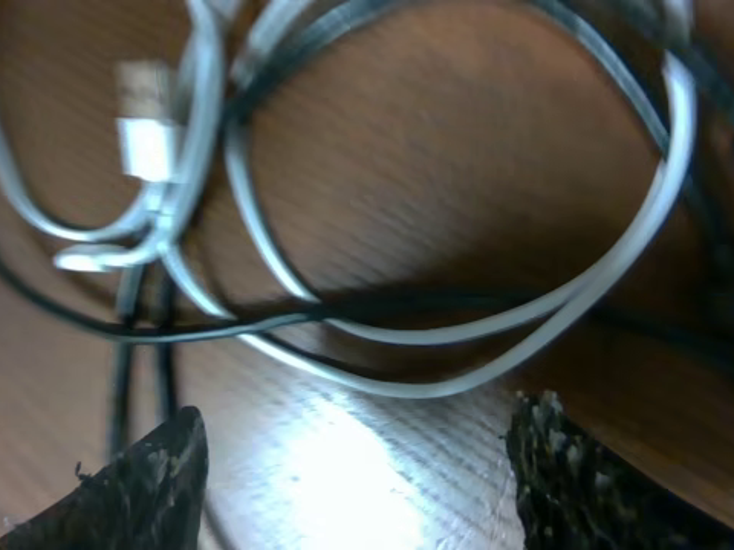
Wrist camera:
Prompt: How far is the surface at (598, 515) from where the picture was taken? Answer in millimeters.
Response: 69 millimeters

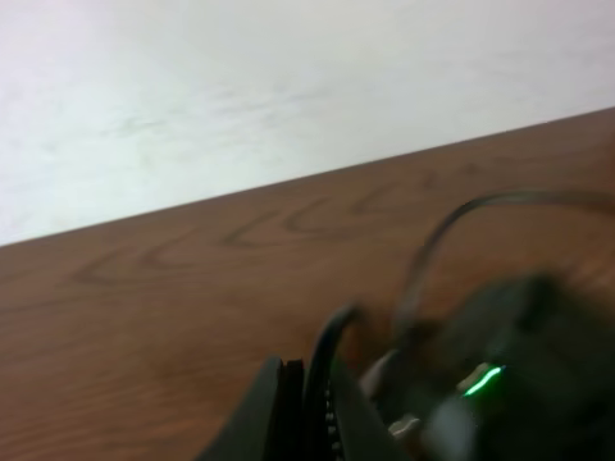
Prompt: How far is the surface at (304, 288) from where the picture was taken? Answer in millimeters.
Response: 531 millimeters

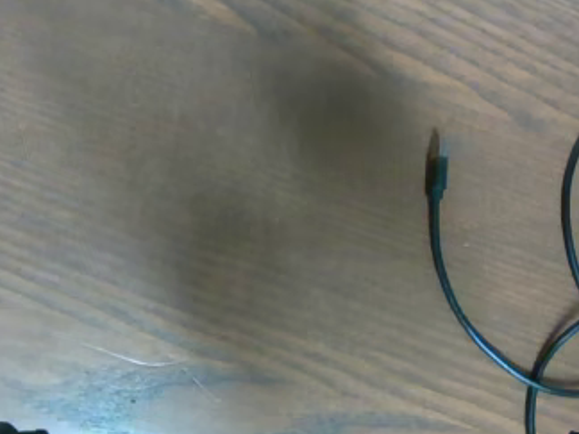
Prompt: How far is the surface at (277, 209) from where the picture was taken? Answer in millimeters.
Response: 314 millimeters

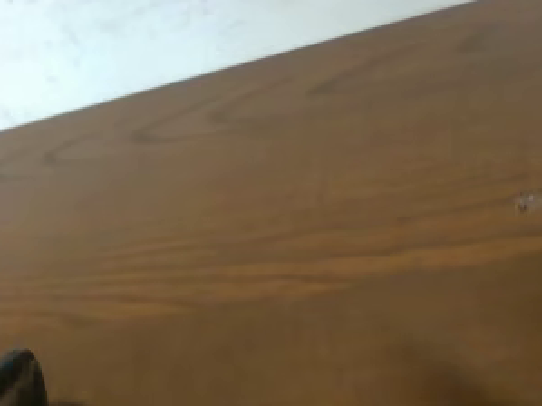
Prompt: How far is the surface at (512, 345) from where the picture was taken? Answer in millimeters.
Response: 267 millimeters

